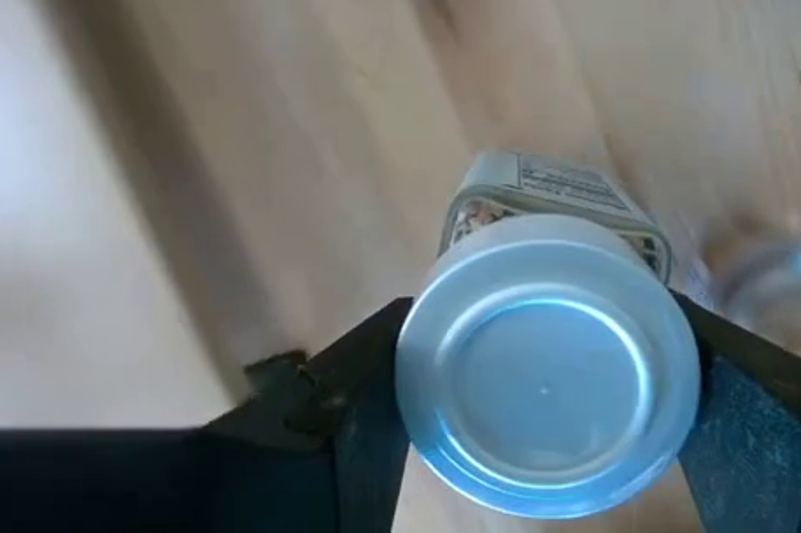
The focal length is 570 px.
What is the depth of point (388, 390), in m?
0.075
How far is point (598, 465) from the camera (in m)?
0.081
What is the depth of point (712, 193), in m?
0.187
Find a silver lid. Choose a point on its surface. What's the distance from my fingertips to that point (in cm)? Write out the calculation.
Where the fingertips would meet: at (531, 321), depth ≈ 11.0 cm
Silver lid: at (551, 372), depth ≈ 8.0 cm
Forward = object depth - fingertip depth = 8.0 - 11.0 = -3.0 cm
Right of the fingertips ≈ 0.0 cm
Down from the fingertips ≈ 0.2 cm
Straight-line distance = √(forward² + right² + down²) = √((-3.0)² + 0.0² + 0.2²) = 3.0 cm
